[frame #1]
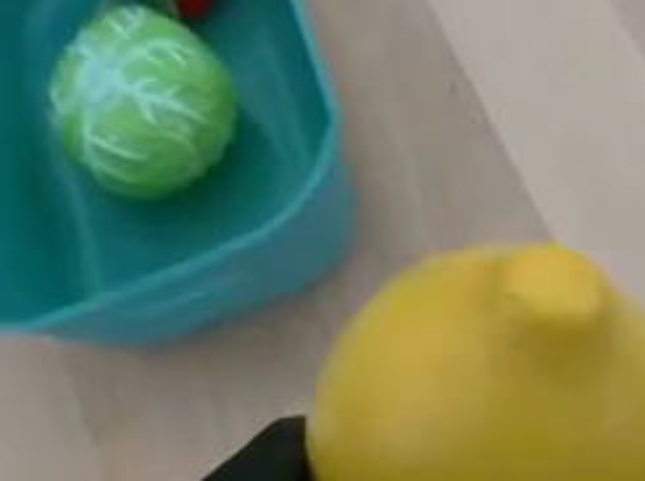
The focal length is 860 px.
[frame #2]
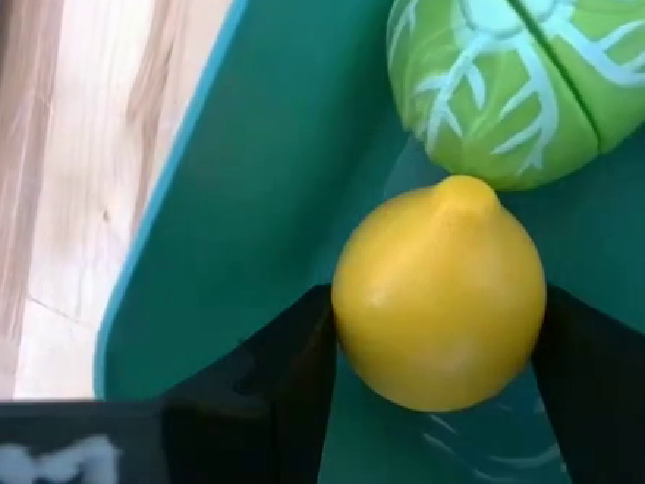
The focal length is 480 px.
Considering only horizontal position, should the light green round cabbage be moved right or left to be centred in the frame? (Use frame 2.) left
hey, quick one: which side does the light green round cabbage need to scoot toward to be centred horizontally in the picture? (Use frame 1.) right
